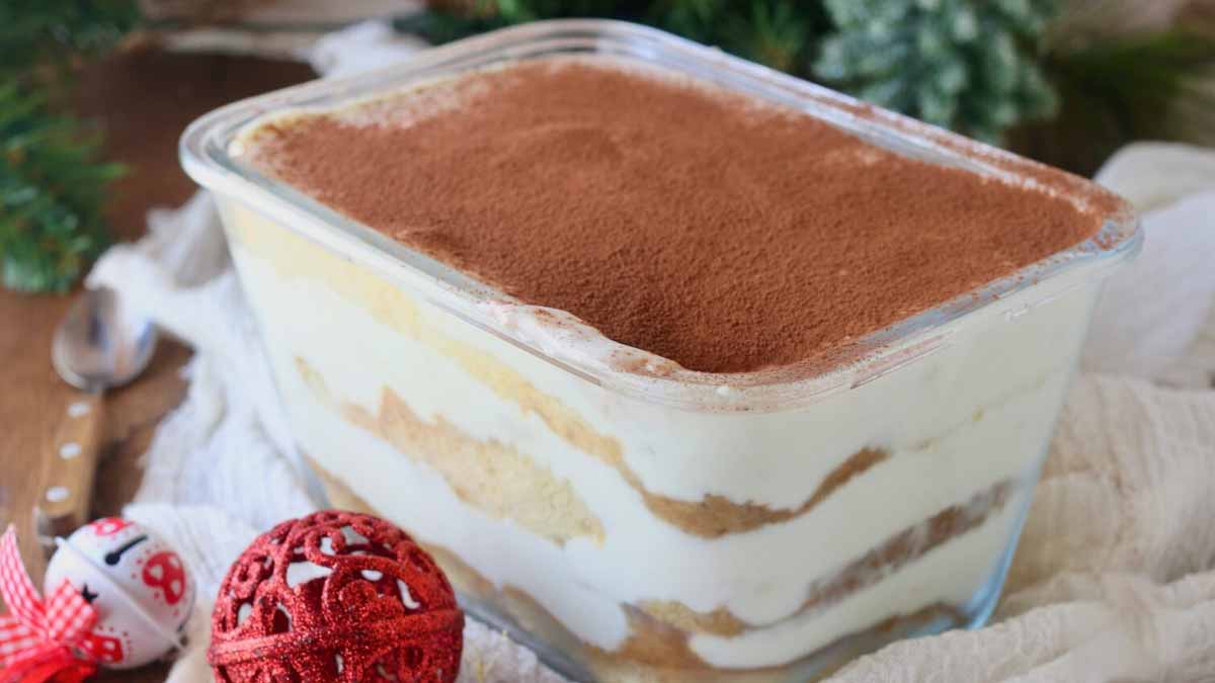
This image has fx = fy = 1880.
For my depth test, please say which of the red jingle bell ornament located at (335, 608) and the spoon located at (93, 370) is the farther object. spoon
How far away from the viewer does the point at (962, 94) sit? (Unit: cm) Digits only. 60.8
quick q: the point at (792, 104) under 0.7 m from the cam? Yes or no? yes
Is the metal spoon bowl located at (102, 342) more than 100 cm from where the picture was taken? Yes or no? no
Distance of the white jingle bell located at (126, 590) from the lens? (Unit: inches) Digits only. 16.1
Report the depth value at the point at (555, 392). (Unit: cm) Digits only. 36.8
